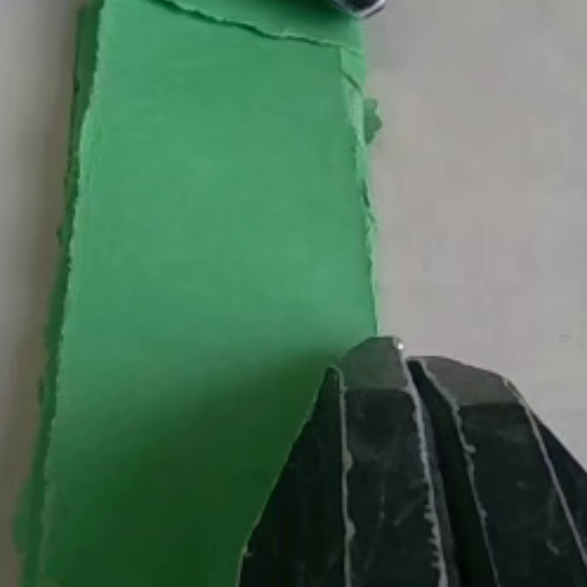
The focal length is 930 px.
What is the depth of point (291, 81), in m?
0.126
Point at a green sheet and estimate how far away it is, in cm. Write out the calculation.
Position in the image: (213, 286)
Endpoints: (63, 221), (370, 259)
Span in the image = √((370 - 63)² + (259 - 221)²) = 309 px
Actual span ≈ 3.7 cm
Depth = focal length × actual span / span in the image = 930 × 3.7 / 309 = 11.1 cm
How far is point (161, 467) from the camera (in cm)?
9.5
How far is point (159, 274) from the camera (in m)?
0.106
